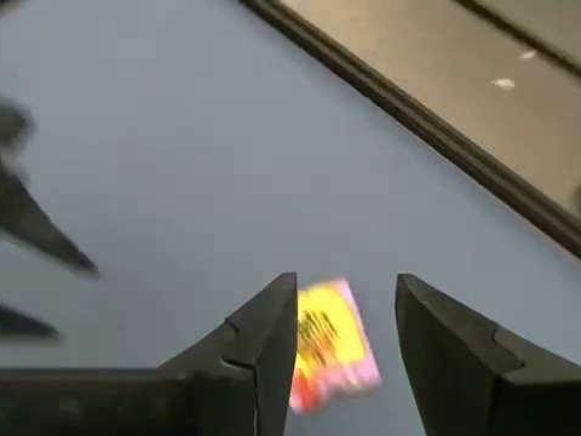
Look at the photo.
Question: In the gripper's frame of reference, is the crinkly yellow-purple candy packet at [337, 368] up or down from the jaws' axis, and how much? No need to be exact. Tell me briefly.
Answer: Go 16cm down.

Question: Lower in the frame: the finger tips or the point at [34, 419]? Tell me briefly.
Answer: In the frame, the point at [34, 419] appears lower than the finger tips.

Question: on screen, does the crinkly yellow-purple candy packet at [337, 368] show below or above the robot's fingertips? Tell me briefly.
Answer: The crinkly yellow-purple candy packet at [337, 368] appears below the robot's fingertips in the photo.

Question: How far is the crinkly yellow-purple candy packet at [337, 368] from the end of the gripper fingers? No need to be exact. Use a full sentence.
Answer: The separation between the fingertips and the crinkly yellow-purple candy packet at [337, 368] measures 22cm.

